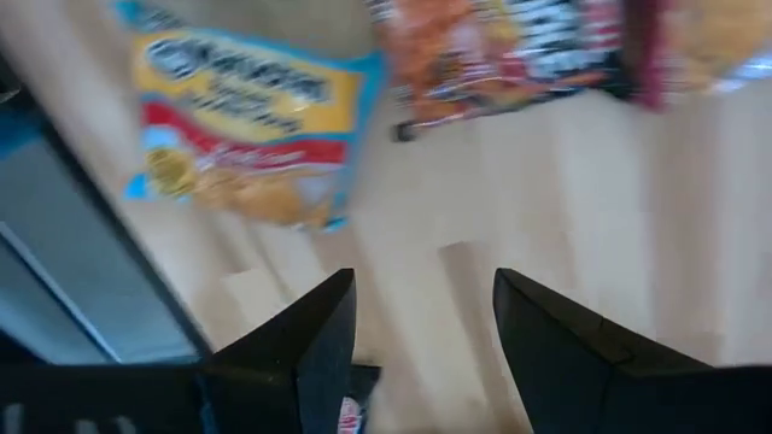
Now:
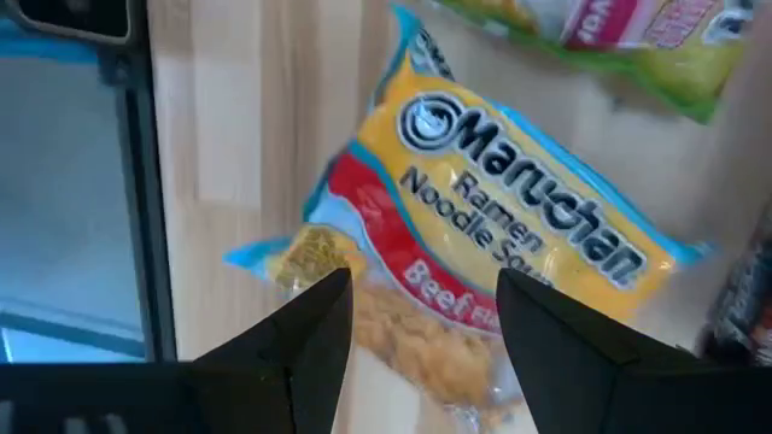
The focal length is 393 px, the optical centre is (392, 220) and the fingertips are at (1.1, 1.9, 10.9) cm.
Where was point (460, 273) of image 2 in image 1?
[245, 140]
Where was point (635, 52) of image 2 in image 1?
out of view
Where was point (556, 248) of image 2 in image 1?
[282, 97]
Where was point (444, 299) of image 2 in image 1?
[245, 159]
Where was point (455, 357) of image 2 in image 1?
[273, 190]
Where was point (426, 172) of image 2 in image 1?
[193, 89]
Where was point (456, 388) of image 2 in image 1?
[287, 211]
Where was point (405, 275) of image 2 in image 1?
[217, 155]
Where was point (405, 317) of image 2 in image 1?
[233, 179]
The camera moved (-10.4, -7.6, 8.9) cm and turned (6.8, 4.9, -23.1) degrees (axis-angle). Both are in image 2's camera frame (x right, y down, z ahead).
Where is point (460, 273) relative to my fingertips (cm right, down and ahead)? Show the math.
Match in image 1: (245, 140)
Lens distortion: small
Without the rotation = (245, 140) rotated by (-6.8, -4.9, 23.1) degrees = (245, 127)
Shift in x = 245 − 460 = -215 px
Pixels from centre = 245 − 392 = -147 px
Depth = (focal length × move right − pixels from centre × move ahead) / shift = (393 × (-10.4) − (-147) × 8.9) / (-215) = (-4087.2 − (-1308.3)) / (-215) = -2778.9 / (-215) = 12.9 cm
Right of the camera = (x − centre x) × depth / focal length = (460 − 392) × 12.9 / 393 = 2.2 cm
Down from the camera = (y − centre y) × depth / focal length = (273 − 220) × 12.9 / 393 = 1.7 cm
Offset = (right, down, depth) − fingertips = (2.2, 1.7, 12.9) − (1.1, 1.9, 10.9) = (1.1, -0.2, 2.0) cm
Between the fingers? no
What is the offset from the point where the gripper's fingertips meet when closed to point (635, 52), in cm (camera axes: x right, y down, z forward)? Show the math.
Match in image 1: out of view, so can't triangulate
Depth ≈ 11.0 cm
Right of the camera = (x − centre x) × depth / focal length = (635 − 392) × 11.0 / 393 = 6.8 cm
Down from the camera = (y − centre y) × depth / focal length = (52 − 220) × 11.0 / 393 = -4.7 cm
Offset = (right, down, depth) − fingertips = (6.8, -4.7, 11.0) − (1.1, 1.9, 10.9) = (5.7, -6.6, 0.1) cm
Between the fingers? no
